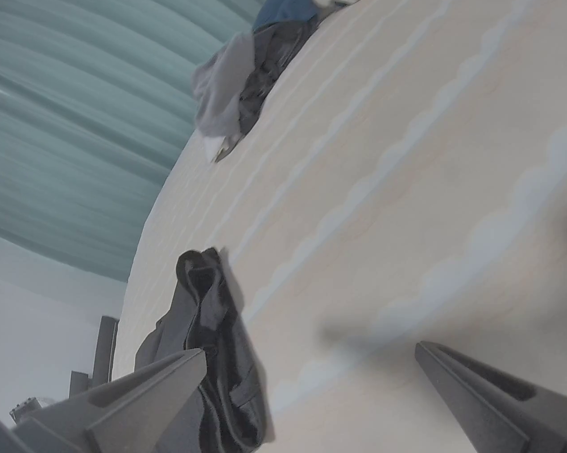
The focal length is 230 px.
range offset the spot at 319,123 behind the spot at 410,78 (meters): 0.072
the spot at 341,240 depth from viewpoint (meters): 0.139
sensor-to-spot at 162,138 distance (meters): 1.533
